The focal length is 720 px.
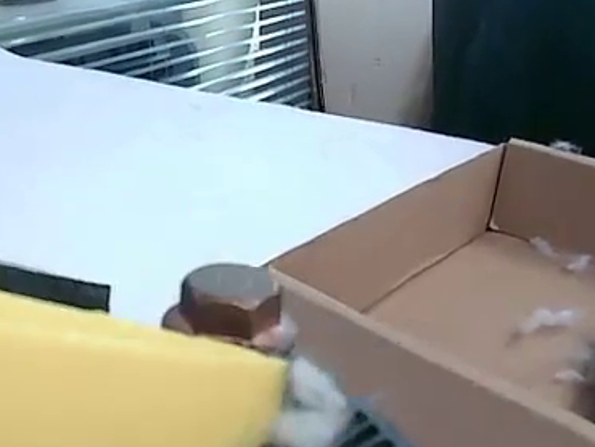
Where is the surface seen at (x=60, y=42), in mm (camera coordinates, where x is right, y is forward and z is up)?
(-318, 974, 242)

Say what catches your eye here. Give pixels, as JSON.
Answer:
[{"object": "sleeved bolt", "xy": [229, 304]}]

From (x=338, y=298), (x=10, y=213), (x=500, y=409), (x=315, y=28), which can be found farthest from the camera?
(x=315, y=28)

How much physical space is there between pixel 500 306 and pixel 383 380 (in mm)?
107

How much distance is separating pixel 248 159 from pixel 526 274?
0.191 meters

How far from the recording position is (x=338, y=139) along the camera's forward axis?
0.473 meters

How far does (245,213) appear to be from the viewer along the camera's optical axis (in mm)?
368

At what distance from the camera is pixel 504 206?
0.324 m

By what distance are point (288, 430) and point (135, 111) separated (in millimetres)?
458

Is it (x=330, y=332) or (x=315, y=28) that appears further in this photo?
(x=315, y=28)

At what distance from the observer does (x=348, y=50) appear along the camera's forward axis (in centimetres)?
133.5

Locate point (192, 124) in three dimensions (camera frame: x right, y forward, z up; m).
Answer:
(-0.073, 0.502, 0.068)

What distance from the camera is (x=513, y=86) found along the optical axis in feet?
2.158

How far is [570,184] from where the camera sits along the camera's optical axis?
302 mm

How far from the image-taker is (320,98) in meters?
1.308

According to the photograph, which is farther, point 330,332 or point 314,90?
point 314,90

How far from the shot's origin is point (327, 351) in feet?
0.665

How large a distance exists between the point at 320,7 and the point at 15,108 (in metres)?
0.807
